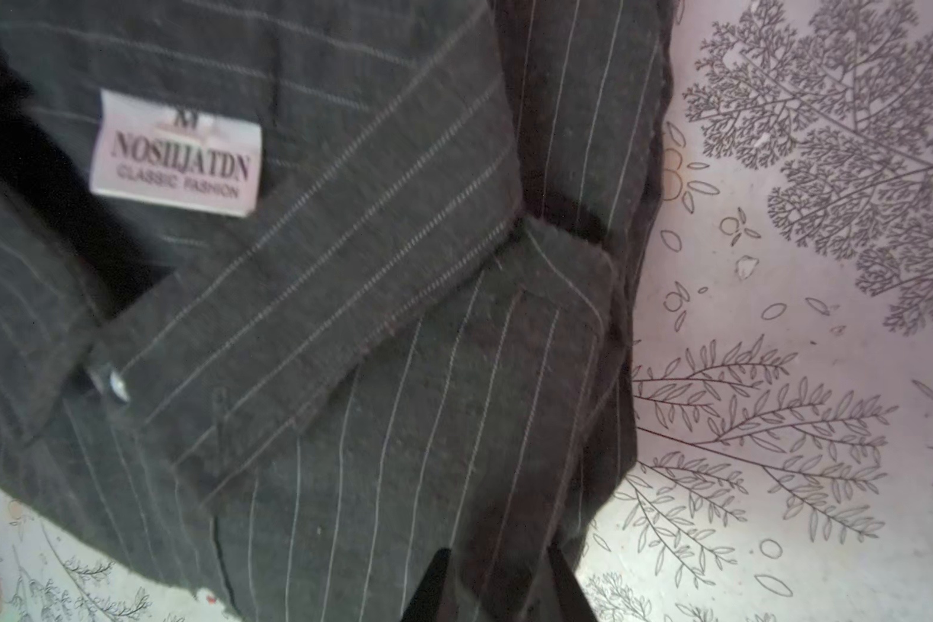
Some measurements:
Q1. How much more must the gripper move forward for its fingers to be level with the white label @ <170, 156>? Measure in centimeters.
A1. 5.1 centimeters.

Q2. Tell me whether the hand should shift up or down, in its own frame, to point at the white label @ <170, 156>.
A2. Up.

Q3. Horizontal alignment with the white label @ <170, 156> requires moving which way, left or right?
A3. Left.

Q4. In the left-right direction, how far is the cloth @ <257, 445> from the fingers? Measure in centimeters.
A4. Left 6.2 centimeters.

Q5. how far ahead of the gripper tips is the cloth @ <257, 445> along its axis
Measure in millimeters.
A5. 21 millimeters.

